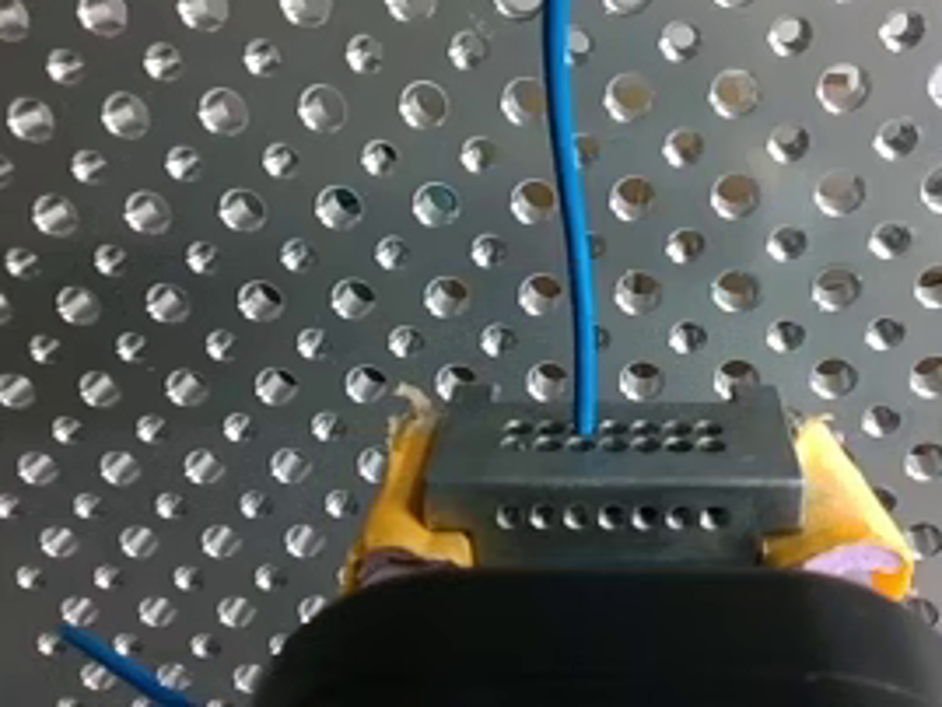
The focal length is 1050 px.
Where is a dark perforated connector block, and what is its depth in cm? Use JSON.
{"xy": [667, 488], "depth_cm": 11.3}
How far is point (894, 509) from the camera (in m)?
0.23
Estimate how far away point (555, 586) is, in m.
0.09
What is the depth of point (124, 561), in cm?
25.2
